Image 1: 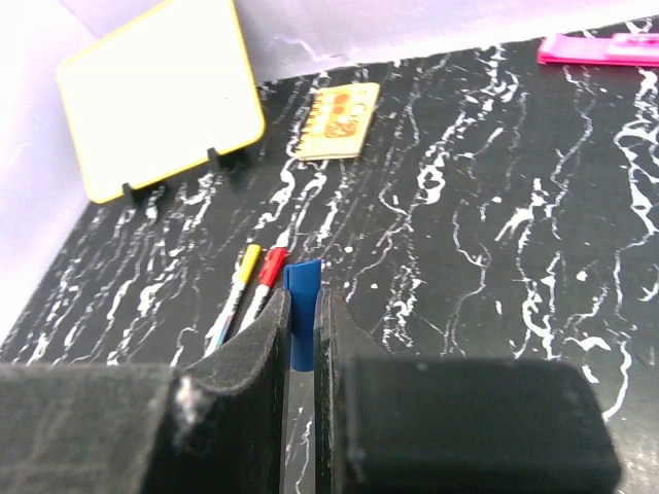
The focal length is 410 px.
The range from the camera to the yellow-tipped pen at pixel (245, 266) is 0.417 m.
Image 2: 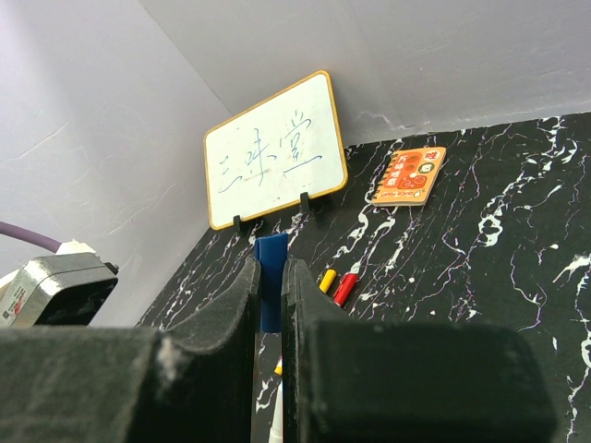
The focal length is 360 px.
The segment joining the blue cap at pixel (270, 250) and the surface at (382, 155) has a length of 0.485 m.
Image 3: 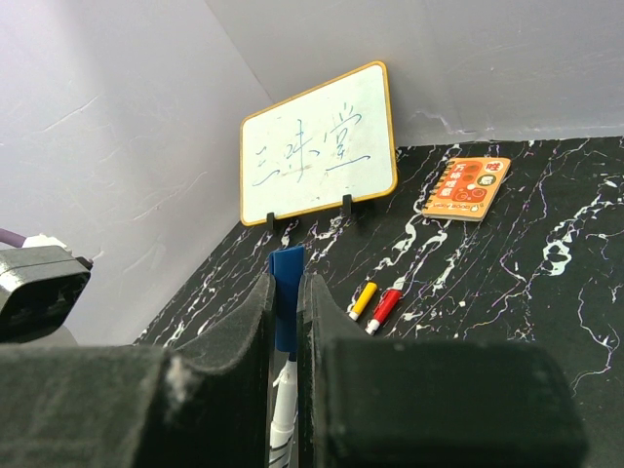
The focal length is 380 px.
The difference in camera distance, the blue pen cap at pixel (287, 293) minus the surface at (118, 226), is -0.517 m.
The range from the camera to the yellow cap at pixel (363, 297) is 0.443 m.
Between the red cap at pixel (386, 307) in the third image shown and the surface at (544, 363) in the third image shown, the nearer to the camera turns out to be the surface at (544, 363) in the third image shown.
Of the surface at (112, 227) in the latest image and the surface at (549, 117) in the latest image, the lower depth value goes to the surface at (549, 117) in the latest image.
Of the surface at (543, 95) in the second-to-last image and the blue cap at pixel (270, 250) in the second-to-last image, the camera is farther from the surface at (543, 95) in the second-to-last image.
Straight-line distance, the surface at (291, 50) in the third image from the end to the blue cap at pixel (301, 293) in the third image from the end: 0.505 m.
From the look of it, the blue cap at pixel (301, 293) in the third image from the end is 0.143 m from the camera.
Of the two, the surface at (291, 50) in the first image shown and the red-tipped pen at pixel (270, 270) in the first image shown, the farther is the surface at (291, 50) in the first image shown.
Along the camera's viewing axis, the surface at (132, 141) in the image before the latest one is 0.702 m out.
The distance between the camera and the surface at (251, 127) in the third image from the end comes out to 0.487 m.
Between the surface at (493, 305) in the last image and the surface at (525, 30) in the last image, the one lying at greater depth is the surface at (525, 30) in the last image.
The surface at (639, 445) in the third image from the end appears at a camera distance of 0.224 m.
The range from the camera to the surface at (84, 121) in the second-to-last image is 0.646 m.
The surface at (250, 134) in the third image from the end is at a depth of 0.488 m.
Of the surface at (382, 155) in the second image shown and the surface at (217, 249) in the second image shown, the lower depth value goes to the surface at (382, 155) in the second image shown.
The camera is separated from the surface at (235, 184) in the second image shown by 0.681 m.
